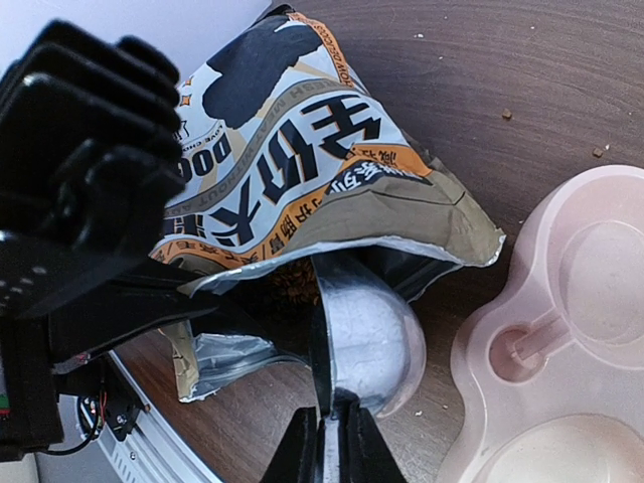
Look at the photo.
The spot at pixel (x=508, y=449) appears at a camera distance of fifteen centimetres.
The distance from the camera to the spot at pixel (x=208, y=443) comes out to twenty-seven centimetres.
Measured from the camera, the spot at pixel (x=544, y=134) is twenty-five centimetres away.
